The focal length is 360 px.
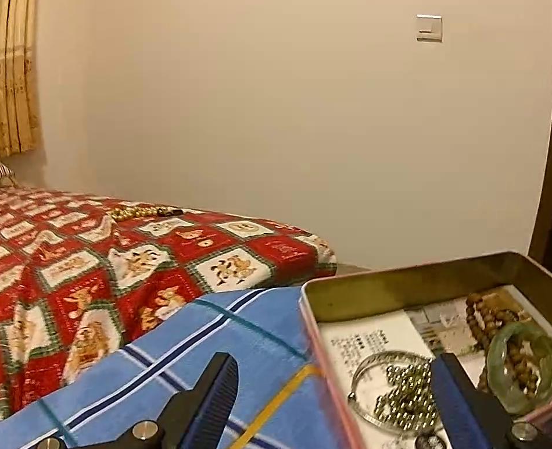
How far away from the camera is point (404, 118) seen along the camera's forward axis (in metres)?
1.146

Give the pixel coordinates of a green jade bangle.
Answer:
(524, 369)

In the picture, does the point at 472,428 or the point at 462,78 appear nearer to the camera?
the point at 472,428

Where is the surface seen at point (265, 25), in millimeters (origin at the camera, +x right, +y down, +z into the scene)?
(-71, -798, 1283)

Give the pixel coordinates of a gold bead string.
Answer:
(143, 213)

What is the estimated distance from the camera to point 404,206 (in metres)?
1.247

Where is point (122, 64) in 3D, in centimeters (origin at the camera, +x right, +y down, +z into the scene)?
(-87.8, -89.8, 172.3)

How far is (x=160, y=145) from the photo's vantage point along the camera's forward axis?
5.767ft

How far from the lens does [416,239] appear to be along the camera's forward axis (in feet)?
4.144

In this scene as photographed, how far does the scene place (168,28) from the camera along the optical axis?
1.506 metres

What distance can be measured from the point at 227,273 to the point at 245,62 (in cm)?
122.9

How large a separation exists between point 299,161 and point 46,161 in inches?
62.78

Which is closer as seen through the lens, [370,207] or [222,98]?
[370,207]

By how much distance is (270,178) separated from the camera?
4.901 ft

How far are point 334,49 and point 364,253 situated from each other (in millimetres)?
803

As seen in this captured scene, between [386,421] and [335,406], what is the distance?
46 millimetres

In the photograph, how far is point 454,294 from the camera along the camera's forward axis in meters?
0.273

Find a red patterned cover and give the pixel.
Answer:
(10, 284)

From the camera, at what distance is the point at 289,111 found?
1354 millimetres
